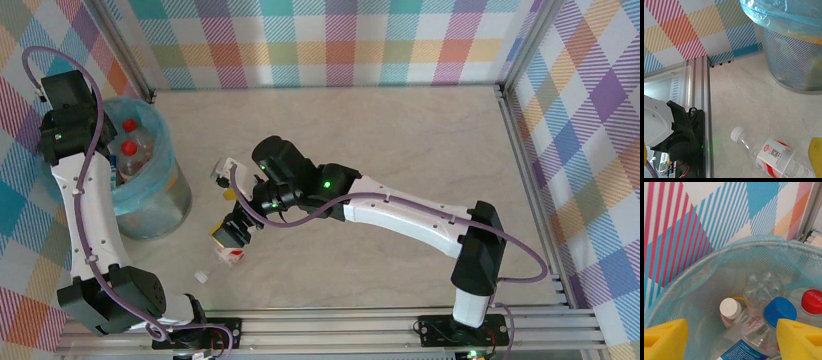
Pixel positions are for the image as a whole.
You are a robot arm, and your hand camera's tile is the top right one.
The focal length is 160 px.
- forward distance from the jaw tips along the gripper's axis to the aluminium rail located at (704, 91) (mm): 360
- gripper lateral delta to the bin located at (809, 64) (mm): right 154
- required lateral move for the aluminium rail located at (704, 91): left
